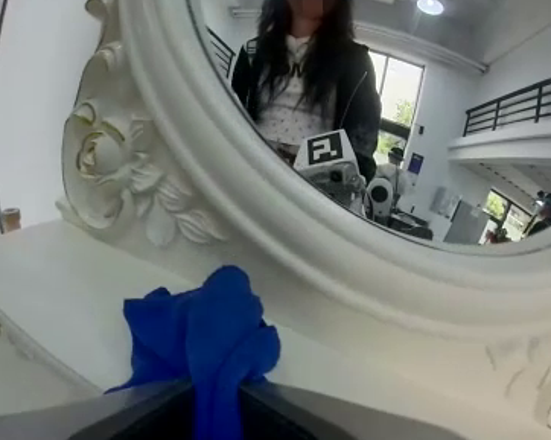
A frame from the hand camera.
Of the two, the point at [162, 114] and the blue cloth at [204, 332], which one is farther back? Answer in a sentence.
The point at [162, 114] is deeper.
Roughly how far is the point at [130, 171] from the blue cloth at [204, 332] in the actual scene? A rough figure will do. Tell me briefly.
Close to 15 cm.
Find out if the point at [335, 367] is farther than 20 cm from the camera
No
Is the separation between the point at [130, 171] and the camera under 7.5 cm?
No
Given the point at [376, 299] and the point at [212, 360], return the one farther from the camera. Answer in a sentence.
That would be the point at [376, 299].
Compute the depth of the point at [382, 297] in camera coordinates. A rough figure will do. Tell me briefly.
About 14 cm.
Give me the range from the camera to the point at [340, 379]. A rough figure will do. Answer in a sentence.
The camera is 14 cm from the point at [340, 379].
